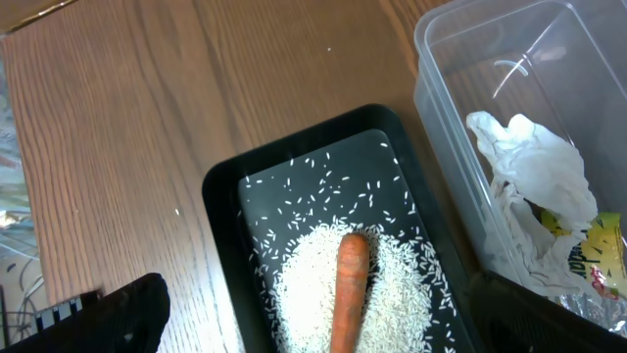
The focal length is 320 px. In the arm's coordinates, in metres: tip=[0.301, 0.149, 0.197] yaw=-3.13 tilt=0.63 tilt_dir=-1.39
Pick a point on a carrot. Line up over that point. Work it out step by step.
Carrot: at (350, 284)
Where the gripper would land: (340, 251)
Offset right in the image ≈ 0.008 m
Offset up in the image ≈ -0.027 m
Image right, in the arm's axes = (cos(yaw), sin(yaw)) = (cos(-3.13), sin(-3.13)) = (-1.000, -0.012)
Image up, in the arm's axes = (-sin(yaw), cos(yaw)) = (0.012, -1.000)
Move = offset right × image right + offset up × image up = 0.008 × (-1.000, -0.012) + (-0.027) × (0.012, -1.000) = (-0.008, 0.027) m
Goal = tip + move = (0.301, 0.149) + (-0.008, 0.027) = (0.293, 0.176) m
Distance to move = √((-0.008)² + 0.027²) = 0.028 m
Lined up before the move (within 0.02 m)? 0.028 ≥ 0.02, so no
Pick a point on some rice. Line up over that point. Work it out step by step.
Rice: at (398, 300)
Where the gripper would land: (340, 251)
Offset right in the image ≈ 0.050 m
Offset up in the image ≈ -0.043 m
Image right, in the arm's axes = (cos(yaw), sin(yaw)) = (cos(-3.13), sin(-3.13)) = (-1.000, -0.012)
Image up, in the arm's axes = (-sin(yaw), cos(yaw)) = (0.012, -1.000)
Move = offset right × image right + offset up × image up = 0.050 × (-1.000, -0.012) + (-0.043) × (0.012, -1.000) = (-0.051, 0.042) m
Goal = tip + move = (0.301, 0.149) + (-0.051, 0.042) = (0.250, 0.191) m
Distance to move = √((-0.051)² + 0.042²) = 0.066 m
Lined up before the move (within 0.02 m)? 0.066 ≥ 0.02, so no
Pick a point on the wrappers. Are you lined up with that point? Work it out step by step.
Wrappers: at (534, 168)
Where the gripper would land: (340, 251)
Offset right in the image ≈ 0.157 m
Offset up in the image ≈ 0.068 m
Image right, in the arm's axes = (cos(yaw), sin(yaw)) = (cos(-3.13), sin(-3.13)) = (-1.000, -0.012)
Image up, in the arm's axes = (-sin(yaw), cos(yaw)) = (0.012, -1.000)
Move = offset right × image right + offset up × image up = 0.157 × (-1.000, -0.012) + 0.068 × (0.012, -1.000) = (-0.156, -0.070) m
Goal = tip + move = (0.301, 0.149) + (-0.156, -0.070) = (0.145, 0.079) m
Distance to move = √((-0.156)² + (-0.070)²) = 0.171 m
Lined up (within 0.02 m)? 0.171 ≥ 0.02, so no
